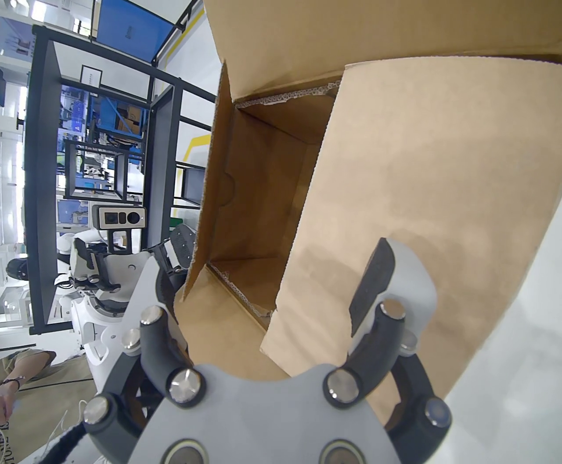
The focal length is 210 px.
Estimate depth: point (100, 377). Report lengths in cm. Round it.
31 cm.
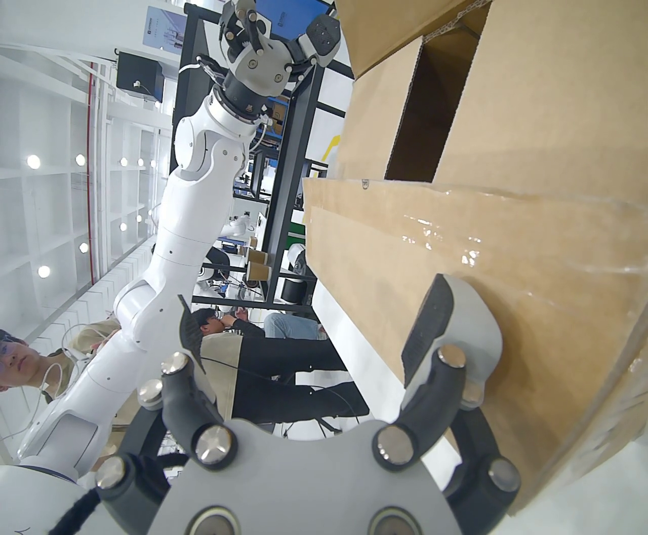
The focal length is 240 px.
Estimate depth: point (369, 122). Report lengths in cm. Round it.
24 cm.
